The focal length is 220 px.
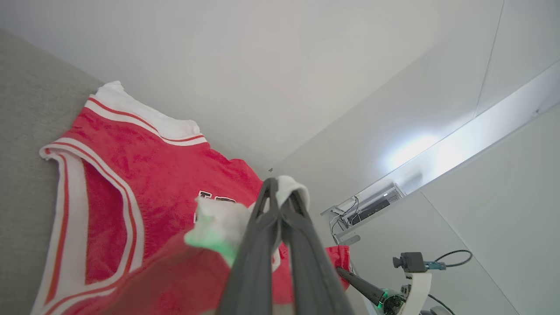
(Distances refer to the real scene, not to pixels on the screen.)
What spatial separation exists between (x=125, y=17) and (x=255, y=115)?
358 mm

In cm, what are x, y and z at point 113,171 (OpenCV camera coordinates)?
(-15.7, 2.0, 20.3)

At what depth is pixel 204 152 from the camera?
346 millimetres

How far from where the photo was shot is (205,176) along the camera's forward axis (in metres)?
0.309

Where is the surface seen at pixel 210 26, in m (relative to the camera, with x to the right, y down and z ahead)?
(-0.134, -0.244, 0.420)

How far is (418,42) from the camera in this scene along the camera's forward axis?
1.955ft

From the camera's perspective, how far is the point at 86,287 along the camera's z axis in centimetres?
14.0

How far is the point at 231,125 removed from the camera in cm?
63.5

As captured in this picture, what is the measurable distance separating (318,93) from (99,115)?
1.743ft

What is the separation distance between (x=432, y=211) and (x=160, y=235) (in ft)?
5.012

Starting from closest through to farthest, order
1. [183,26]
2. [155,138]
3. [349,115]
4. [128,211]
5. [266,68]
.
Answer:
1. [128,211]
2. [155,138]
3. [183,26]
4. [266,68]
5. [349,115]

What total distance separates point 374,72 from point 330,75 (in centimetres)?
14.7

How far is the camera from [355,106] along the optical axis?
2.386 feet

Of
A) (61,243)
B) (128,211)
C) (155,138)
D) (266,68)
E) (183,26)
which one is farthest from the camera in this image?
(266,68)

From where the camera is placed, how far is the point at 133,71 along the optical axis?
433mm

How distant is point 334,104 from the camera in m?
0.695

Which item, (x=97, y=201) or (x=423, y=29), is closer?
(x=97, y=201)

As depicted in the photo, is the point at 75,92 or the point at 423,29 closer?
the point at 75,92

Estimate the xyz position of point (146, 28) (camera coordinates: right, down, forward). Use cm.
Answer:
(-24.1, -22.4, 38.7)

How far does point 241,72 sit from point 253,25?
4.40 inches

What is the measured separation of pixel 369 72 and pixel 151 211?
2.122 ft

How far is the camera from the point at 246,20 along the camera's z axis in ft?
1.406

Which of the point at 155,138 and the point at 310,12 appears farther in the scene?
the point at 310,12
